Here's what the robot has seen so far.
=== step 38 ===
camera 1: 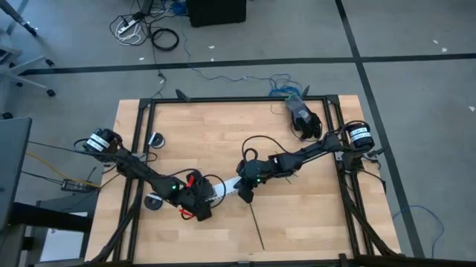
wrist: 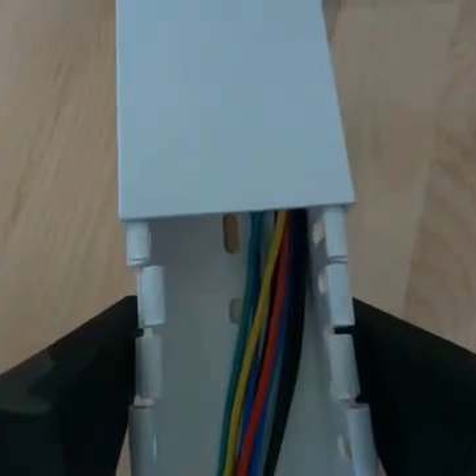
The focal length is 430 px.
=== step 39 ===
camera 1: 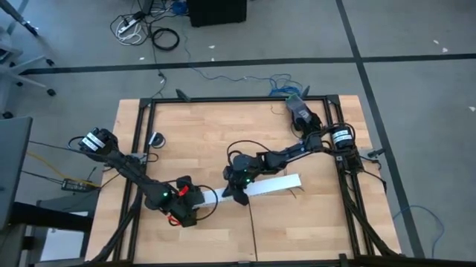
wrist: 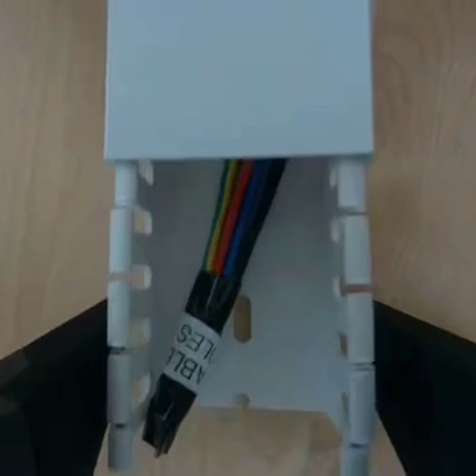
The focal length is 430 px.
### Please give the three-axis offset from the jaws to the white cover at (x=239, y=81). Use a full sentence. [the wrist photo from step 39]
Along the gripper's own axes, the white cover at (x=239, y=81) is offset from the fingertips by 3 millimeters left, 56 millimeters up and 5 millimeters back.

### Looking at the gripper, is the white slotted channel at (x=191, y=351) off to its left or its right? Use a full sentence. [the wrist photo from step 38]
To reach the white slotted channel at (x=191, y=351), the hand has to go left.

